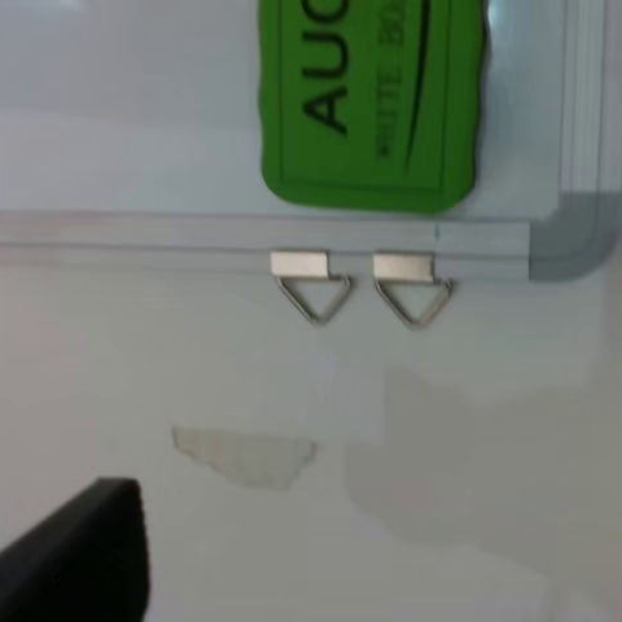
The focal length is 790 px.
Q: If I'm looking through this camera, how far away is the eraser seen at (369, 90)?
[A] 14.8 cm [B] 22.7 cm
A: [B]
Q: how far to strafe and how far to raise or lower to aim at the eraser seen at (369, 90)
[A] 0.5 cm left and 4.5 cm down [B] 0.5 cm left and 4.5 cm up
A: [B]
